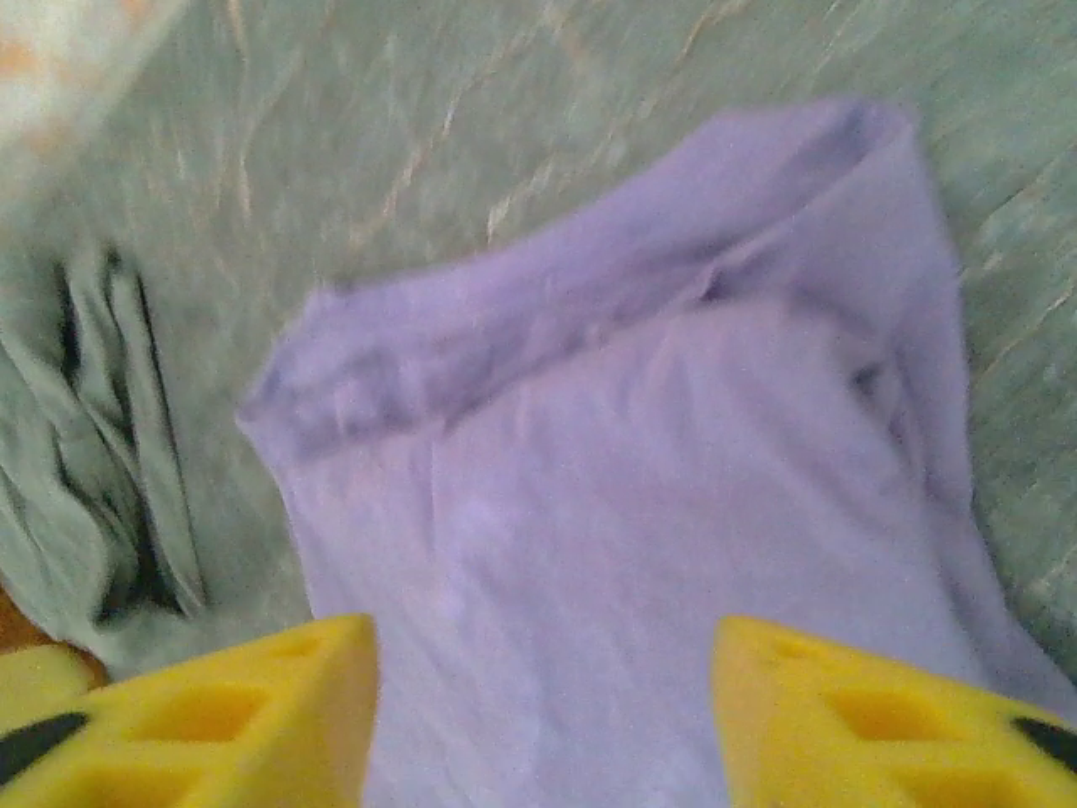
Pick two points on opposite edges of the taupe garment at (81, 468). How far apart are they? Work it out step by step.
Real size ≈ 23.6 cm
Edges: (42, 254), (116, 660)
Apparent size = sqrt((116 - 42)^2 + (660 - 254)^2) = 413 px
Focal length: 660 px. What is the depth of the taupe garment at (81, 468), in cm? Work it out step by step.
Depth = focal length * real size / apparent size = 660 * 23.6 / 413 = 37.7 cm
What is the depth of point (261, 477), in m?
0.328
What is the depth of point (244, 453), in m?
0.331
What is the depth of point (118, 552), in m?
0.362
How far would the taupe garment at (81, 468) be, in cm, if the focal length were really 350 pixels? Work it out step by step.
Depth = focal length * real size / apparent size = 350 * 23.6 / 413 = 20.0 cm
